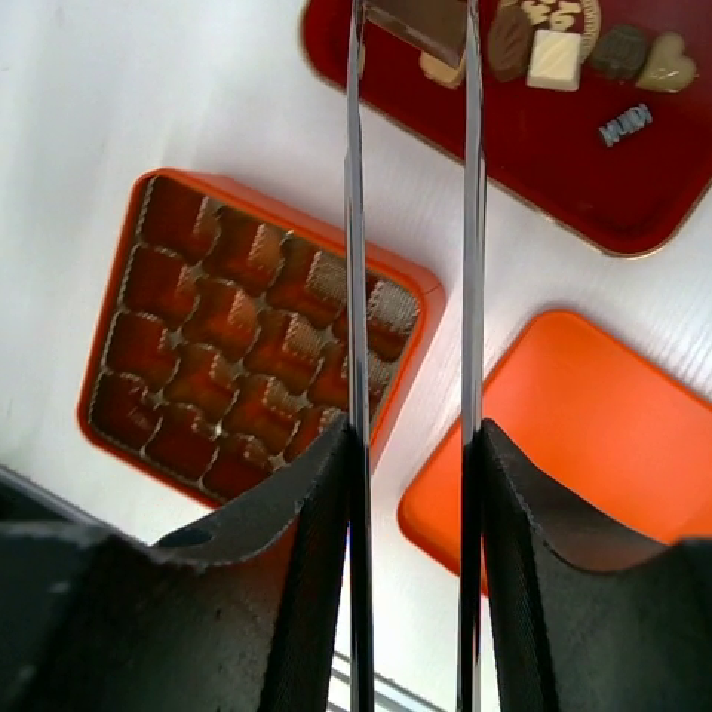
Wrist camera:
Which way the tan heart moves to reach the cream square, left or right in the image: left.
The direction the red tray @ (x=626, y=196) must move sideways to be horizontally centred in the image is left.
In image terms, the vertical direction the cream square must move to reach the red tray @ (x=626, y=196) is down.
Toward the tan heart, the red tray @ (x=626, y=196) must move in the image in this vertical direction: up.
